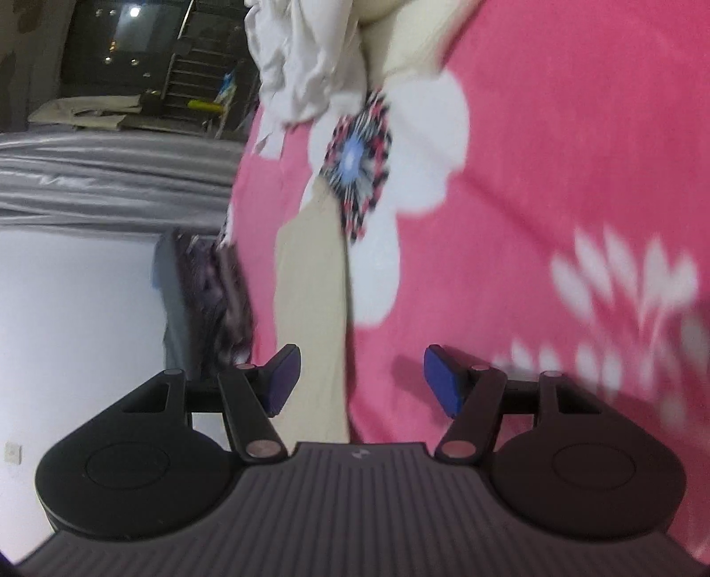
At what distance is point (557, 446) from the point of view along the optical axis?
0.177ft

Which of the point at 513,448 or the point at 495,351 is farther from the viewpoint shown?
the point at 495,351

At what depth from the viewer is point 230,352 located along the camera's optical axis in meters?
0.471

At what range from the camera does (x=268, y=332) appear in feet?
1.476

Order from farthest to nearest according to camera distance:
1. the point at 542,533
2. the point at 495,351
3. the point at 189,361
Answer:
the point at 189,361
the point at 495,351
the point at 542,533

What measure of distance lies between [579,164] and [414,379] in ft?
0.466

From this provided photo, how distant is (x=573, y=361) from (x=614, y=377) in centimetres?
1.9

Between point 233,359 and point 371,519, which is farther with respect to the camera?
point 233,359

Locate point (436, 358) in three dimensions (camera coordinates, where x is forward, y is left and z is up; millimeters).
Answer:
(123, -29, -27)

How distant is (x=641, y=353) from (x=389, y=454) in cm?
9.6

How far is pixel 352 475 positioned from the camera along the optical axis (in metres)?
0.052

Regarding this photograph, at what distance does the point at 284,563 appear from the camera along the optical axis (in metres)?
0.034

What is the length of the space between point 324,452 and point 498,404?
46mm

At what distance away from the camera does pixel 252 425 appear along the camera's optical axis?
0.068 m

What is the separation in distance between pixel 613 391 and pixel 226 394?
0.417 ft

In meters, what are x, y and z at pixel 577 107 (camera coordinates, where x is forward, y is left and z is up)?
(0.104, -0.093, 0.078)

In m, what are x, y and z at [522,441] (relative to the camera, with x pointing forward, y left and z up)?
(0.058, -0.033, -0.032)

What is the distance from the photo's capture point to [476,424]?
0.068 meters

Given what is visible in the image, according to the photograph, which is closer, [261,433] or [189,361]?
[261,433]

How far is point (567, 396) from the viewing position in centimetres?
7.7

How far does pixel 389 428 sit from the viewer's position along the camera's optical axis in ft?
0.663

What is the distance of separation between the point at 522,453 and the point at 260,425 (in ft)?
0.187

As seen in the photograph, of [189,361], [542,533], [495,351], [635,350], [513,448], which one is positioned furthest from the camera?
[189,361]
